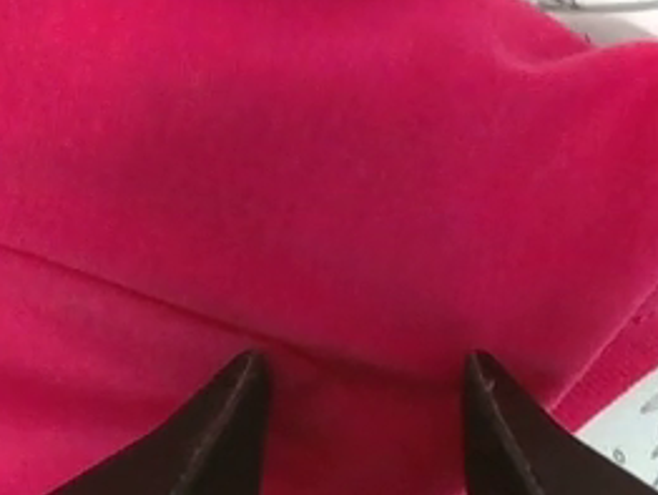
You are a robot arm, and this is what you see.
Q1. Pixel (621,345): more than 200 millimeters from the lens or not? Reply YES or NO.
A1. NO

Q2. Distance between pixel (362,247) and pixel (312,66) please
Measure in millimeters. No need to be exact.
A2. roughly 26 millimeters

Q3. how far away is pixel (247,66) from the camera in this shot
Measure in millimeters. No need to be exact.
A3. roughly 129 millimeters

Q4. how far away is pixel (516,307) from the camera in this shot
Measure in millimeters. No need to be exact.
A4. roughly 139 millimeters

